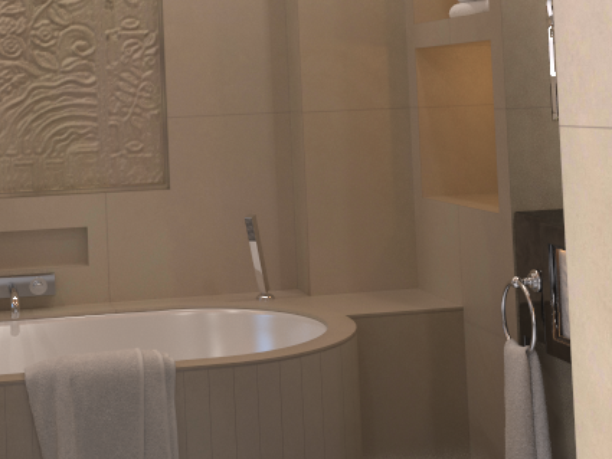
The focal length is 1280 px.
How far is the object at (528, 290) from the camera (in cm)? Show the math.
Edges: (535, 269), (528, 351)
Actual size ≈ 21.7 cm
Size in pixels = √((535 − 528)² + (351 − 269)²) = 82 px
Distance from the camera = focal length × actual size ÷ size in pixels = 1280 × 21.7 ÷ 82 = 338.7 cm
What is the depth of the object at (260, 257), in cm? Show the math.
Edges: (248, 215), (266, 300)
Actual size ≈ 27.8 cm
Size in pixels = √((266 − 248)² + (300 − 215)²) = 87 px
Distance from the camera = focal length × actual size ÷ size in pixels = 1280 × 27.8 ÷ 87 = 409.0 cm
